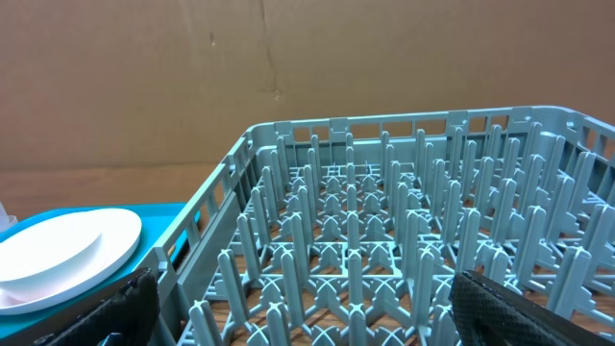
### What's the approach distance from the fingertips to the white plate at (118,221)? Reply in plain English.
Something like 28.4 cm.

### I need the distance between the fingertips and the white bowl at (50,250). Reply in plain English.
approx 38.4 cm

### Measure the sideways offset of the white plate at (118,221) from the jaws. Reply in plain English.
I'd say 25.7 cm left.

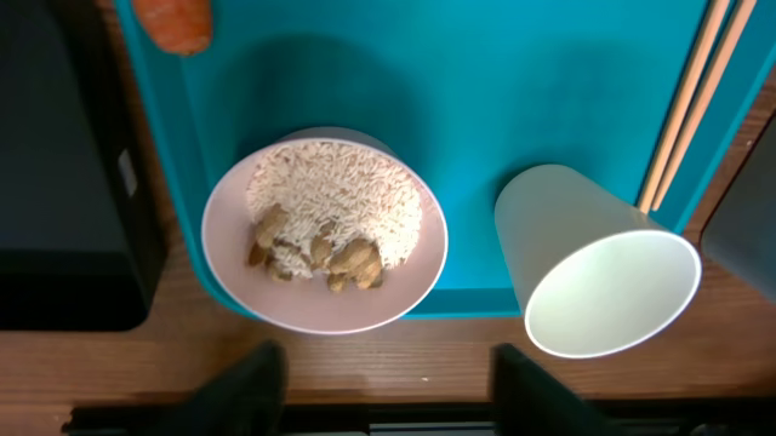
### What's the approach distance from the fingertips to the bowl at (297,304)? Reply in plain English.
Something like 11.3 cm.

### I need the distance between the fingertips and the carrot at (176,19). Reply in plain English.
approx 15.1 cm

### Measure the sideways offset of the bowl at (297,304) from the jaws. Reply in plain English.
I'd say 5.3 cm left.

